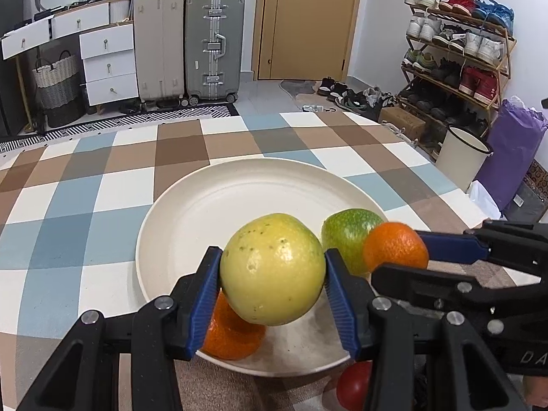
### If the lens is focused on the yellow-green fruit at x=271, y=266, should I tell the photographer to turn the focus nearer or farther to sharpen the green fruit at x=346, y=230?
farther

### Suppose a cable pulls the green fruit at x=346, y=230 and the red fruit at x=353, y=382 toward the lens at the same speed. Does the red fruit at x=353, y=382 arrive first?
yes

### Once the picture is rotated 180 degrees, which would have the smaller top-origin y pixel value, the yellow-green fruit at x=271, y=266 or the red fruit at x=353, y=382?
the red fruit

